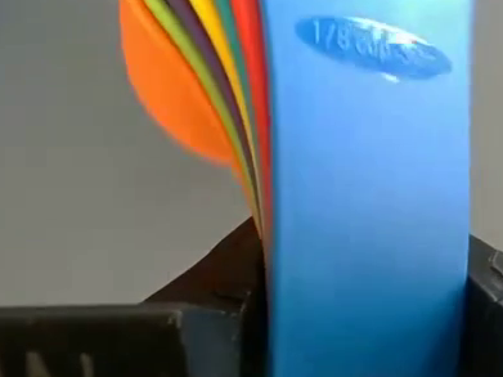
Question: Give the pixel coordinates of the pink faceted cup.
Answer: Not visible

